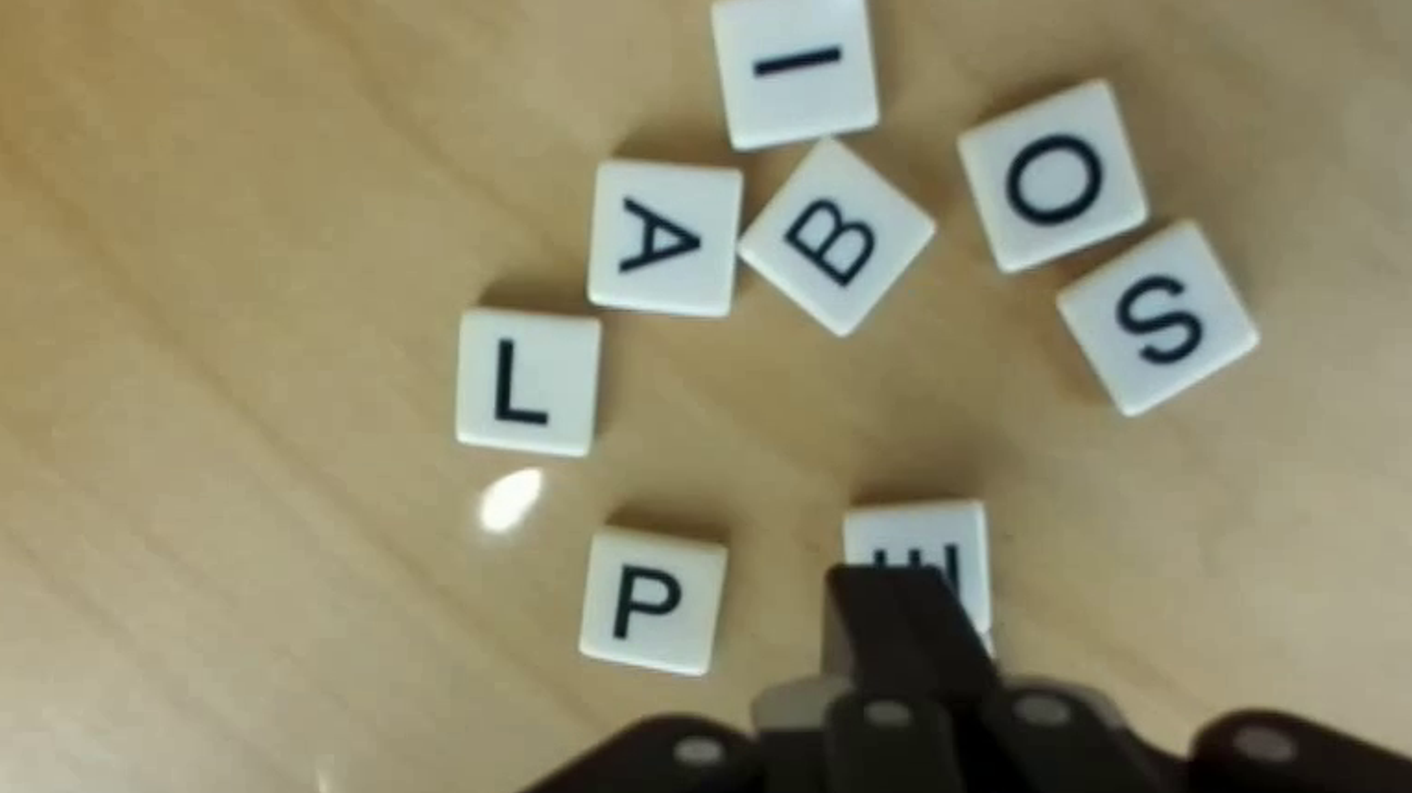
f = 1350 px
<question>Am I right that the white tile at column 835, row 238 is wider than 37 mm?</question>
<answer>No.</answer>
